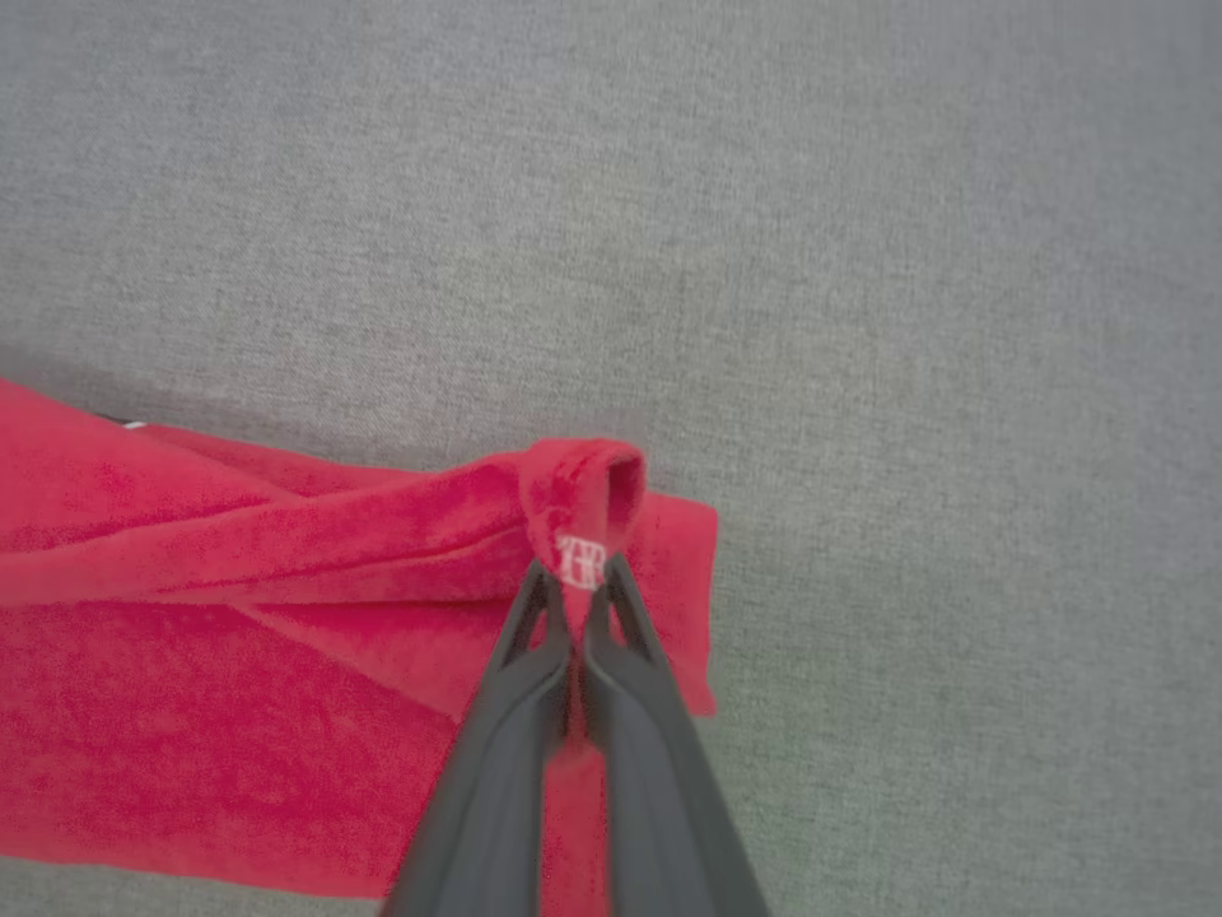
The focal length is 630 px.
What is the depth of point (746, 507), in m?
0.172
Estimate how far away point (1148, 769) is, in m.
0.165
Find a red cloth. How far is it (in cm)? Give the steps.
Position in the image: (124, 638)
Endpoints: (176, 873), (240, 443)
Size in the image = sqrt((240 - 176)^2 + (873 - 443)^2) = 435 px
True size ≈ 10.6 cm
Distance from the camera = focal length * true size / size in the image = 630 * 10.6 / 435 = 15.4 cm
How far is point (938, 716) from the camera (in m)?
0.164
